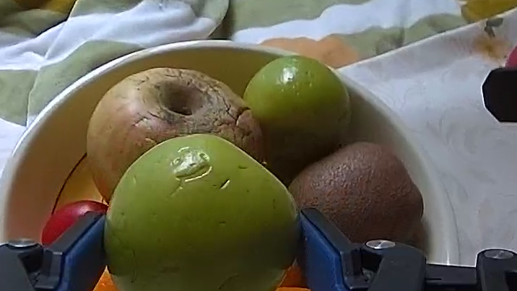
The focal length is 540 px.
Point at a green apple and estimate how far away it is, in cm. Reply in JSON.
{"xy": [198, 232], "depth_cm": 12.2}
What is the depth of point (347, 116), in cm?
24.5
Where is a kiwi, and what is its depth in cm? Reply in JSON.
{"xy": [359, 187], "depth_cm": 21.2}
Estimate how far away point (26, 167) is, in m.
0.222
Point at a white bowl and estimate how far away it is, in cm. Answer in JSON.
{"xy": [30, 151], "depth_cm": 22.5}
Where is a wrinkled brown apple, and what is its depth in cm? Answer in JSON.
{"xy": [167, 113], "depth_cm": 20.3}
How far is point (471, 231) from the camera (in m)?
0.250
